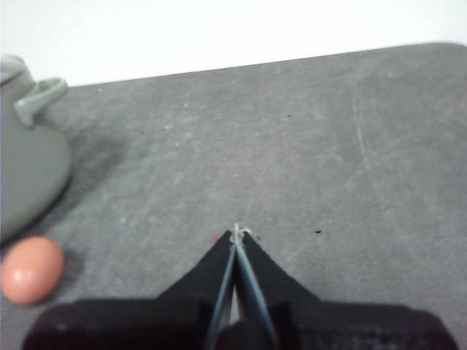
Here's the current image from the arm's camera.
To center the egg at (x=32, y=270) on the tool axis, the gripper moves 15.6 centimetres to the left and 8.6 centimetres down.
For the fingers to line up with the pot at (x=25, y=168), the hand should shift 19.9 centimetres to the left.
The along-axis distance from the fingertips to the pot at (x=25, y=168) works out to 17.4 centimetres.
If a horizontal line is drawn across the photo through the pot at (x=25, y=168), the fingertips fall below it.
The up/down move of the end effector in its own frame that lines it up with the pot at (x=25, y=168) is 3.4 centimetres down.
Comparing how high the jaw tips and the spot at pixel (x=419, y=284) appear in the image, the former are higher.
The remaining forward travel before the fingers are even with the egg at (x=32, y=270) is 9.2 centimetres.
